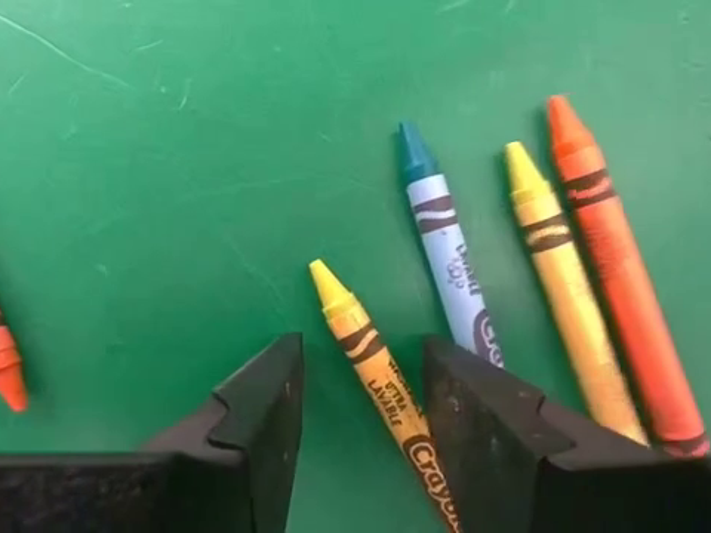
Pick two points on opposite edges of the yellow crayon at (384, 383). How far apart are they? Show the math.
True size ≈ 5.5 cm
Endpoints: (313, 261), (454, 501)
Apparent size = √((454 - 313)² + (501 - 261)²) = 278 px
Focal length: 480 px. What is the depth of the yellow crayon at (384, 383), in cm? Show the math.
Distance = focal length × true size / apparent size = 480 × 5.5 / 278 = 9.5 cm
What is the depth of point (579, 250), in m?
0.109
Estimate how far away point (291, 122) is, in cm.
11.1
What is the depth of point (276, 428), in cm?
7.0
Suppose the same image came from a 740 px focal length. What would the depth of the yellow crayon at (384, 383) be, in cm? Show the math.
Distance = focal length × true size / apparent size = 740 × 5.5 / 278 = 14.6 cm
